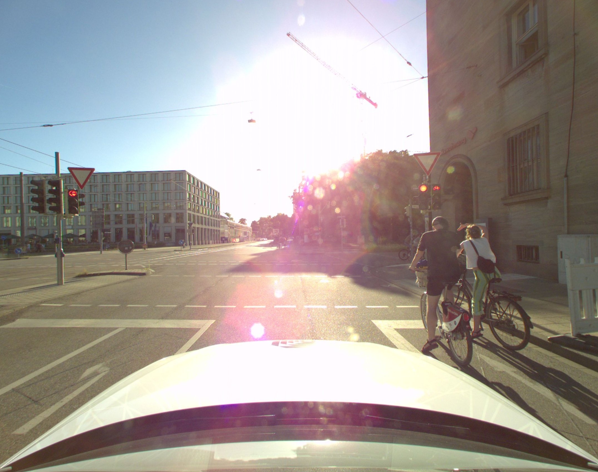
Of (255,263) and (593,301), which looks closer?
(593,301)

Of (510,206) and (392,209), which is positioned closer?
(510,206)

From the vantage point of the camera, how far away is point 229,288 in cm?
854

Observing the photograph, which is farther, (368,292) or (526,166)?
(526,166)

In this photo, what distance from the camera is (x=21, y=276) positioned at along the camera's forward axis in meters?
12.0

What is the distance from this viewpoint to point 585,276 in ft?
12.5

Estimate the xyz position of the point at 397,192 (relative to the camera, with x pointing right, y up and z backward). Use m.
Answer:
(15.24, 6.71, -42.74)

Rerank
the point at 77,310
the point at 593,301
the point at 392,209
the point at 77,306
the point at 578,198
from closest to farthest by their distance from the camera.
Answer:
the point at 593,301 → the point at 77,310 → the point at 77,306 → the point at 578,198 → the point at 392,209

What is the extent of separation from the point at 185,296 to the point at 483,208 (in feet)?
36.8

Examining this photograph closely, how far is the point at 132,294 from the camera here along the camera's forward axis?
7.50 metres

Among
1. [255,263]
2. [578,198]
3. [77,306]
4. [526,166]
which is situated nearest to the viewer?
[77,306]

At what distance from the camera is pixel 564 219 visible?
7.64 metres

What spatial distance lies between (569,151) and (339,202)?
36245 millimetres

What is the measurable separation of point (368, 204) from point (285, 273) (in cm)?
3249

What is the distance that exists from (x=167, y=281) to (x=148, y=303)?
12.1ft

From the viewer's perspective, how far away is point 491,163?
1035 cm

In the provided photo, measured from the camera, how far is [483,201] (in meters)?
10.8

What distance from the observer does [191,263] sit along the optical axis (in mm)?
17269

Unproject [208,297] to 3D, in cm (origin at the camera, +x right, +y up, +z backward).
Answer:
(-244, -162, -716)

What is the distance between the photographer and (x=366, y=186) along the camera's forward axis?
138ft

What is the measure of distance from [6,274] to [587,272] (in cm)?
2118

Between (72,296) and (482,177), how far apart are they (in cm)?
1446

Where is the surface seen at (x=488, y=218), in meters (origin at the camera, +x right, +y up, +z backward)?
(6.80, 0.63, -10.04)
